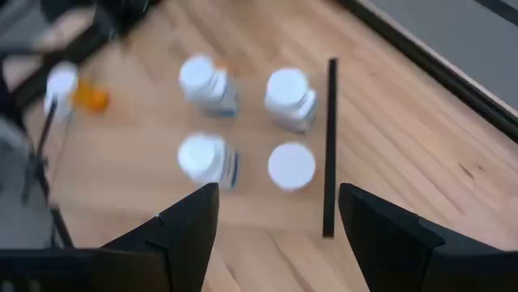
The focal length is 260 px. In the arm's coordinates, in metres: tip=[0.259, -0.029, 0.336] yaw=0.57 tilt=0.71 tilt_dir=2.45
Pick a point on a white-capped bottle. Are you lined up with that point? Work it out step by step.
White-capped bottle: at (290, 100)
Where the gripper would land if it went straight down: (312, 217)
Gap right in the image ≈ -0.009 m
Gap up in the image ≈ 0.103 m
Image right, in the arm's axes = (cos(yaw), sin(yaw)) = (cos(0.57), sin(0.57)) = (0.842, 0.540)
Image up, in the arm's axes = (-sin(yaw), cos(yaw)) = (-0.540, 0.842)
Move = gap right × image right + gap up × image up = -0.009 × (0.842, 0.540) + 0.103 × (-0.540, 0.842) = (-0.063, 0.082) m
Goal = tip + move = (0.259, -0.029) + (-0.063, 0.082) = (0.196, 0.053) m
Length of the move = √((-0.063)² + 0.082²) = 0.103 m
Lined up (within 0.02 m)? 0.103 ≥ 0.02, so no
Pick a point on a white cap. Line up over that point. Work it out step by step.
White cap: at (292, 165)
Where the gripper would land if it went straight down: (312, 217)
Gap right in the image ≈ -0.012 m
Gap up in the image ≈ 0.044 m
Image right, in the arm's axes = (cos(yaw), sin(yaw)) = (cos(0.57), sin(0.57)) = (0.842, 0.540)
Image up, in the arm's axes = (-sin(yaw), cos(yaw)) = (-0.540, 0.842)
Move = gap right × image right + gap up × image up = -0.012 × (0.842, 0.540) + 0.044 × (-0.540, 0.842) = (-0.034, 0.031) m
Goal = tip + move = (0.259, -0.029) + (-0.034, 0.031) = (0.225, 0.002) m
Length of the move = √((-0.034)² + 0.031²) = 0.046 m
Lined up already (within 0.02 m)? 0.046 ≥ 0.02, so no
